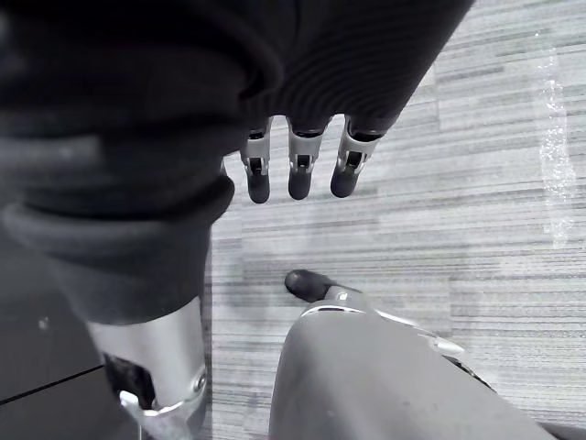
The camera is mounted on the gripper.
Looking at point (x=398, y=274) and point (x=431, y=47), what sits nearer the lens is point (x=431, y=47).
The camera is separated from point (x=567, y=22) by 532 millimetres.
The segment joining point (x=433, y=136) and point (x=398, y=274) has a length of 306 millimetres.
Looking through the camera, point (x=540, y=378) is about 515 millimetres away.
